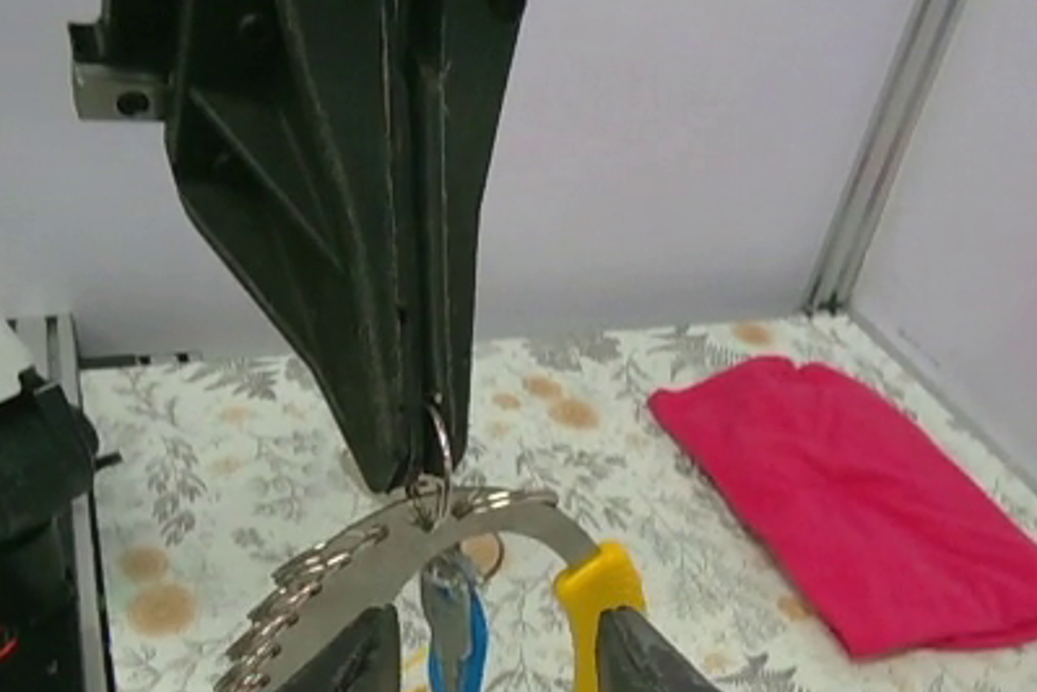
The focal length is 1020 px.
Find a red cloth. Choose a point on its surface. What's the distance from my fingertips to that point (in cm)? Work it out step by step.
Where the fingertips would meet: at (500, 625), depth ≈ 14.9 cm
Red cloth: at (897, 550), depth ≈ 70.5 cm
Ahead = object depth - fingertip depth = 70.5 - 14.9 = 55.6 cm
Right of the fingertips ≈ 27.3 cm
Down from the fingertips ≈ 1.8 cm
Straight-line distance = sqrt(ahead^2 + right^2 + down^2) = sqrt(55.6^2 + 27.3^2 + 1.8^2) = 62.0 cm
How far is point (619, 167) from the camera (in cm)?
88.4
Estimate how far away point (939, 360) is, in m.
0.94
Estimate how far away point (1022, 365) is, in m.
0.85
